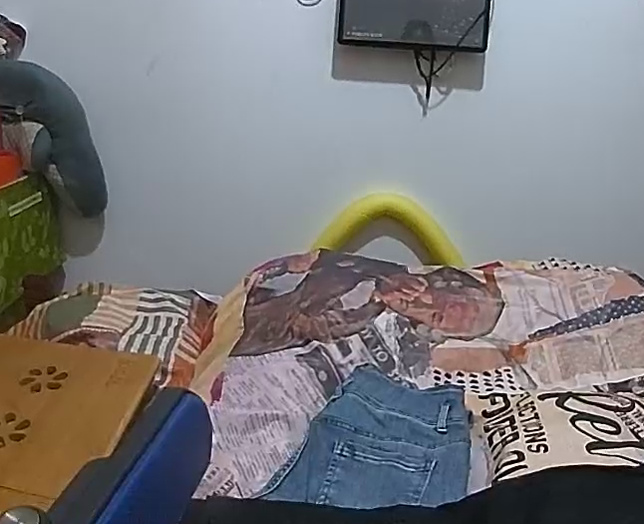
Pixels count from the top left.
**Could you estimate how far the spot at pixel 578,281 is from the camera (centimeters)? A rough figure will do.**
93 cm

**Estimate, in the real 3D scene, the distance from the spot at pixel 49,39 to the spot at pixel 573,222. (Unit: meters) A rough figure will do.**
1.69 m

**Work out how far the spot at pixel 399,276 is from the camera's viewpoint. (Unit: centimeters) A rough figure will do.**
101 cm

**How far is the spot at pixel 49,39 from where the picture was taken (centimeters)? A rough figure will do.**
166 cm

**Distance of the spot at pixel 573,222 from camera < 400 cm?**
Yes

